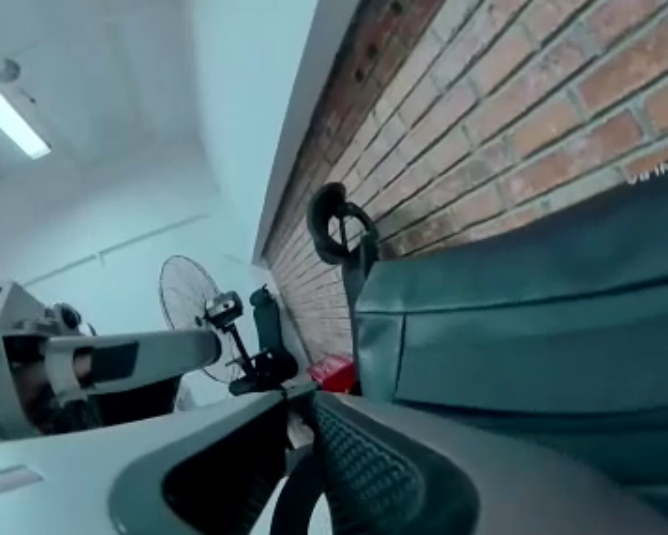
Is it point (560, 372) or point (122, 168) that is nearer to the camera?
point (560, 372)

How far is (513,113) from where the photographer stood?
0.356 meters

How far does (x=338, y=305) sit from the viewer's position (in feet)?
4.435

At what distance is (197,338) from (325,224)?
482 mm

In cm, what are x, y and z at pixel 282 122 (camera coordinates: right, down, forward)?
(-14.5, -42.1, 75.6)

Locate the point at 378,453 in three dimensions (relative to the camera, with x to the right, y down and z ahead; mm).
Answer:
(13, 53, 74)

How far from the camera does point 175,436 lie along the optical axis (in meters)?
0.066

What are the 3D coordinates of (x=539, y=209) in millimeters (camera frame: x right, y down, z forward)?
(317, -86, 384)

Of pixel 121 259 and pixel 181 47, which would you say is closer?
pixel 181 47

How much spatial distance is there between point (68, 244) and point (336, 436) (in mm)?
3425

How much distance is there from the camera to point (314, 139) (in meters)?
0.918

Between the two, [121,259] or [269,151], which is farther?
[121,259]

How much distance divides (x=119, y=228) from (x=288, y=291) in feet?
6.213

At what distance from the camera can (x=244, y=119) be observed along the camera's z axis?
41.80 inches

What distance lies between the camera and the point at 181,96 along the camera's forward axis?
85.98 inches

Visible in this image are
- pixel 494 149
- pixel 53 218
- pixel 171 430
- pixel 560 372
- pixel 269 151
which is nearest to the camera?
pixel 171 430

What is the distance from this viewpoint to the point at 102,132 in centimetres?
204.4

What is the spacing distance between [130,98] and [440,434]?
2978 mm

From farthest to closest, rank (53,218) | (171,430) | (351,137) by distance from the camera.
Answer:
(53,218), (351,137), (171,430)

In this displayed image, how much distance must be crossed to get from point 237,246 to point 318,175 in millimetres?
1967

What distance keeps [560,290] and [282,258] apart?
1967 mm

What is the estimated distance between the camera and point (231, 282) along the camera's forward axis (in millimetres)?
2666

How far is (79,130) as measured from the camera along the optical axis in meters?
1.859
